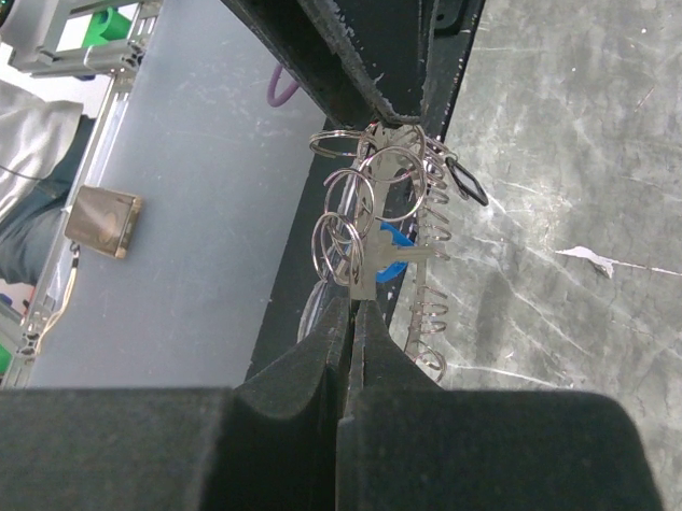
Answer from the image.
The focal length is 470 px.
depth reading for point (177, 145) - 0.560 meters
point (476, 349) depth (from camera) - 0.297 meters
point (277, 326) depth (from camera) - 0.398 meters
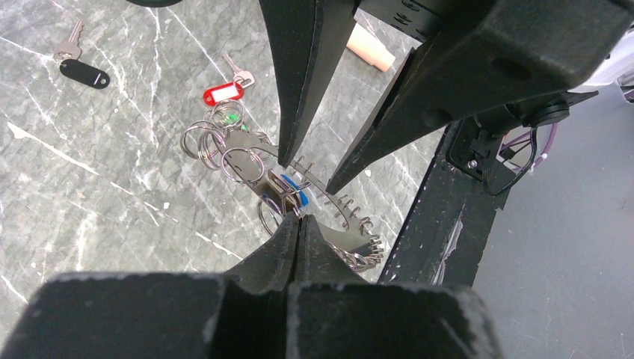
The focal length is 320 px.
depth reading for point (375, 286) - 0.034 meters
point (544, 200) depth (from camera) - 0.487 meters
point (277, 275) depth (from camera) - 0.078 meters
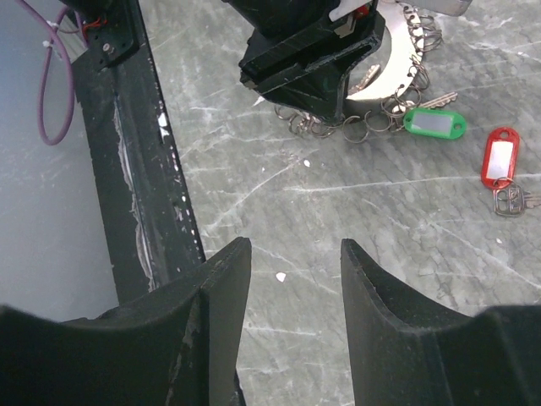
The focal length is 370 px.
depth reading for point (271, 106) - 0.369 meters
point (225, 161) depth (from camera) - 0.385 meters
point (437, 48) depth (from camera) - 0.299 meters
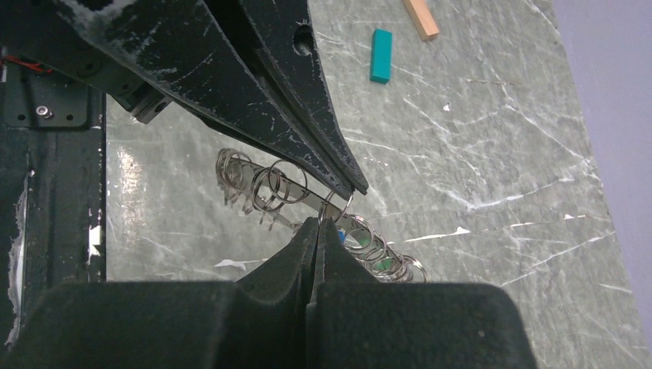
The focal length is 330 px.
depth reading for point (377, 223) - 0.419 meters
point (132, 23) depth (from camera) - 0.061 meters
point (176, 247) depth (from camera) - 0.350 meters
